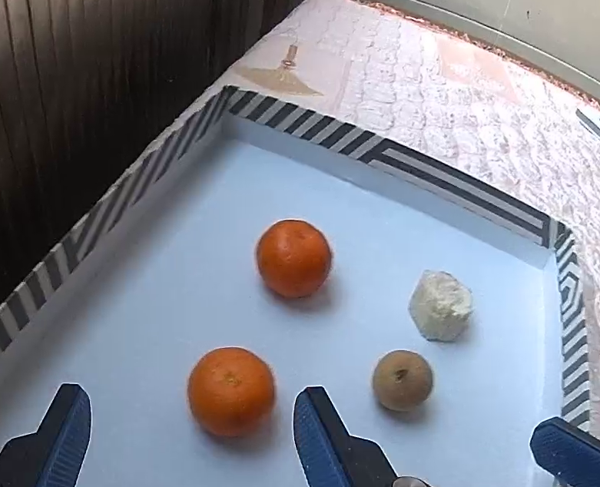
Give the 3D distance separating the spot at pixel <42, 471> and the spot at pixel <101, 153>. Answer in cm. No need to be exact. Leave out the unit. 41
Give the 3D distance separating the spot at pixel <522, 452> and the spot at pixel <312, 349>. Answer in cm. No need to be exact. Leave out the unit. 11
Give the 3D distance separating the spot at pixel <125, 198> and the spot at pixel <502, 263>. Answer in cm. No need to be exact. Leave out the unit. 21
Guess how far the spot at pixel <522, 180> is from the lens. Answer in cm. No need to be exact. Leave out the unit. 35
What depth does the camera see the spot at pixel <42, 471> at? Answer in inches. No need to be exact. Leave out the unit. 3
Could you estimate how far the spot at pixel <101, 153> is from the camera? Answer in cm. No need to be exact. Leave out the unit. 43
